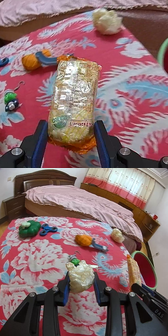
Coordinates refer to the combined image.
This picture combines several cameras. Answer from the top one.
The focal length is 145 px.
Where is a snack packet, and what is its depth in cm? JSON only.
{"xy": [73, 100], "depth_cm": 12.6}
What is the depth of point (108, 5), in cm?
60.8
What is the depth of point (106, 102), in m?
0.191
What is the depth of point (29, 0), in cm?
107.5
